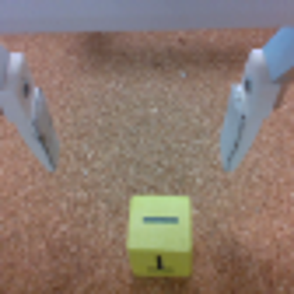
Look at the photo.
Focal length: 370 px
The width across the yellow block works out to 34 mm.
Along the camera's viewing axis, the yellow block is 198 mm out.
